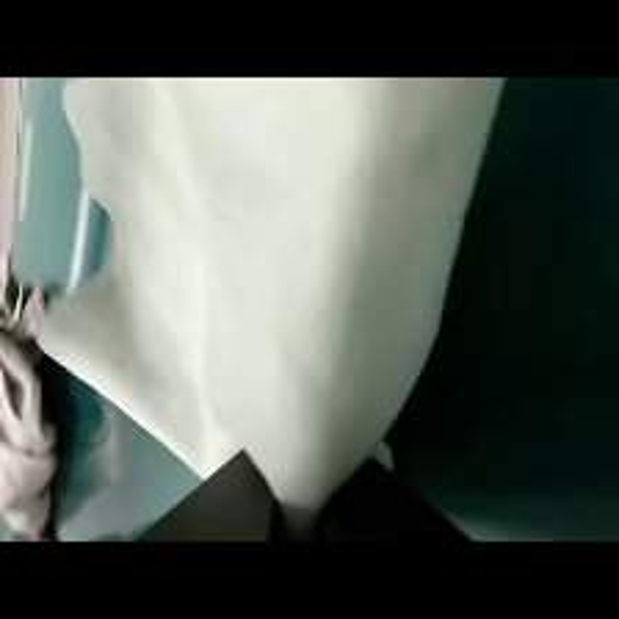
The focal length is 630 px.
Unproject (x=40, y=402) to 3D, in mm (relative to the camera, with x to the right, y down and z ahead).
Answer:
(-195, 50, 542)

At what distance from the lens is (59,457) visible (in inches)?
22.63

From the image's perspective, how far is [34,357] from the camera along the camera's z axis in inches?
21.92

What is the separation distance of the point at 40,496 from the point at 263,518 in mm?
520

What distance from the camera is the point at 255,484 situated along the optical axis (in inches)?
4.98

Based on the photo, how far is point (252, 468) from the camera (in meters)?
0.135

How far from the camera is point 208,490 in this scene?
0.122 meters

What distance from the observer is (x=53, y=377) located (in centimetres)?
55.6

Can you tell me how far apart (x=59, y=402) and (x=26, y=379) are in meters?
0.035

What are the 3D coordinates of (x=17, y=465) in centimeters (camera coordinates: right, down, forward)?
(-21.9, 10.6, 55.4)

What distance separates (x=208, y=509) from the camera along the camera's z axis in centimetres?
11.4

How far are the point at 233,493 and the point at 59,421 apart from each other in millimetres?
477

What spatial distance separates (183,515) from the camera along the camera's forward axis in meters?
0.114

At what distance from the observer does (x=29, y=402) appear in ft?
1.751

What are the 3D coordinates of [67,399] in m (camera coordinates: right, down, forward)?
(-0.172, 0.048, 0.544)
